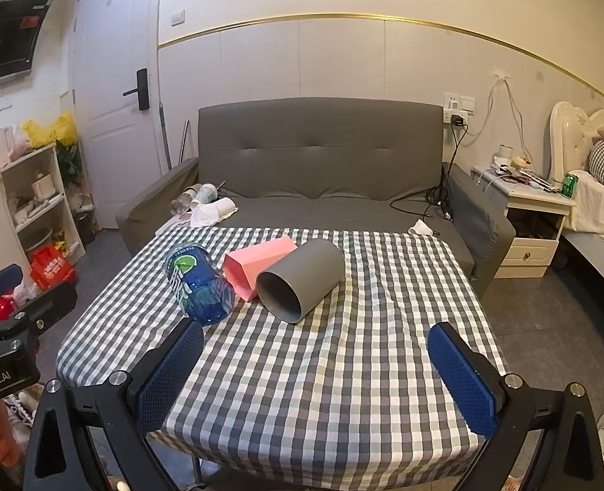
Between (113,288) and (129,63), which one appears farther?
(129,63)

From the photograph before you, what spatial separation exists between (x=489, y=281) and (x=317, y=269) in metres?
0.790

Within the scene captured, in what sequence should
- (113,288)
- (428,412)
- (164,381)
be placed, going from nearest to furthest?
(164,381), (428,412), (113,288)

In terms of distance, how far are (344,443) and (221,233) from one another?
439 millimetres

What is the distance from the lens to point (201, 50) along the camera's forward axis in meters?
1.061

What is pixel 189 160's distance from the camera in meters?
1.276

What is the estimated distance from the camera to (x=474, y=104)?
0.997m

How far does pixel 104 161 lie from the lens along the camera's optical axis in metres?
1.466

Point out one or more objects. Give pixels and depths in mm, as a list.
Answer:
- bedside cabinet [532, 221]: 1042 mm

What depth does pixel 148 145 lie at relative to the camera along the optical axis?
1.367 meters

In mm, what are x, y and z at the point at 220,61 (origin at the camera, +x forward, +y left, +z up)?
(1088, 423, 918)

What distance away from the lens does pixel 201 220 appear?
1.019 metres

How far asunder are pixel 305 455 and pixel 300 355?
0.375 feet

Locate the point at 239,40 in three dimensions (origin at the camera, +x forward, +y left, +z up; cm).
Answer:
(102.3, 32.5, 100.0)

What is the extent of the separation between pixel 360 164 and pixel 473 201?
0.517 meters

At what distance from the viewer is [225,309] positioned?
31.5cm

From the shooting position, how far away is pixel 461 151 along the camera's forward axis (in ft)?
3.730

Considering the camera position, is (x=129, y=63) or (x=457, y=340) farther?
(x=129, y=63)
